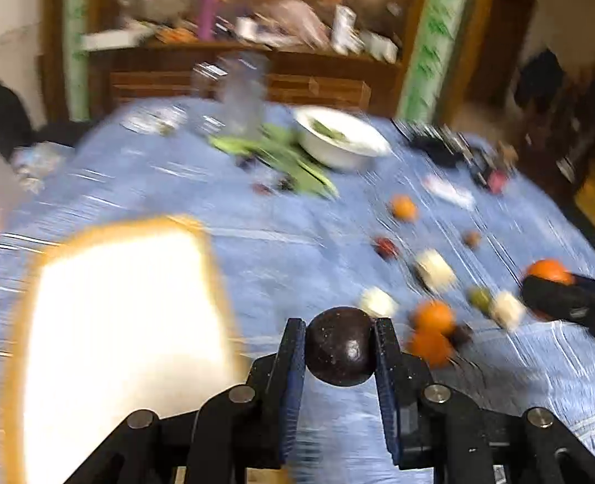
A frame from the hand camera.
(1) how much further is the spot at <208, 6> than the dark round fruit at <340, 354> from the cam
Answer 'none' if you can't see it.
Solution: 828mm.
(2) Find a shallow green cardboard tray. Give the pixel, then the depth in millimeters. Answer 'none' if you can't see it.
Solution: none
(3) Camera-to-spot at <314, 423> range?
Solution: Maybe 224mm.
